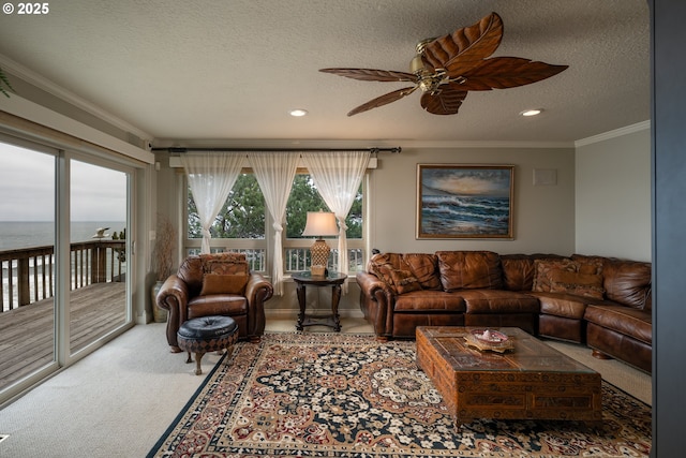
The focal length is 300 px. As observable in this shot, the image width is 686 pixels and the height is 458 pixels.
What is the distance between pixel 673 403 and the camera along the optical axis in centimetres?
67

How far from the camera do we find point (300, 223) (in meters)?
4.33

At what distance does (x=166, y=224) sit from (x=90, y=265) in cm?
106

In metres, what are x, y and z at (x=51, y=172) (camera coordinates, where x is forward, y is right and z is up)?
(2.64, -2.55, 0.50)

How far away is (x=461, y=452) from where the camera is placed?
1.76 m

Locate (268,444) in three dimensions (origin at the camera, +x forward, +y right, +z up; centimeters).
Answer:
(181, -45, -129)

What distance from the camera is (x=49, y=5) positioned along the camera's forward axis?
157 cm

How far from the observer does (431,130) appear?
370cm

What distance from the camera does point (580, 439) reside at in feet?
6.13

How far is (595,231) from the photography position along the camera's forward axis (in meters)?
4.02

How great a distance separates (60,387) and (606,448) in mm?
3857

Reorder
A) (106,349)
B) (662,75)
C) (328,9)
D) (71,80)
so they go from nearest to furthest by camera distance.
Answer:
(662,75), (328,9), (71,80), (106,349)

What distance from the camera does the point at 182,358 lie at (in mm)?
2926

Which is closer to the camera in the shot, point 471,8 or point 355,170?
point 471,8

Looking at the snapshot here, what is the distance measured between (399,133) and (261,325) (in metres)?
2.84

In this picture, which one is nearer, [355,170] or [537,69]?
[537,69]

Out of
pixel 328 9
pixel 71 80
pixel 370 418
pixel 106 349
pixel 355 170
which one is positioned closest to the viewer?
pixel 328 9

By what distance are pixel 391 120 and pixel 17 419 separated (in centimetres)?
389

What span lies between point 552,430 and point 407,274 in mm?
2011

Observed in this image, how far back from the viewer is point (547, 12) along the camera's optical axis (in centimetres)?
162

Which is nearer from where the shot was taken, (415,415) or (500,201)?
(415,415)

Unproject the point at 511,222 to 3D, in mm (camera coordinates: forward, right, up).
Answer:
(4254, 2382, 91)

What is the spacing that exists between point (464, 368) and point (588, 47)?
2.20 m
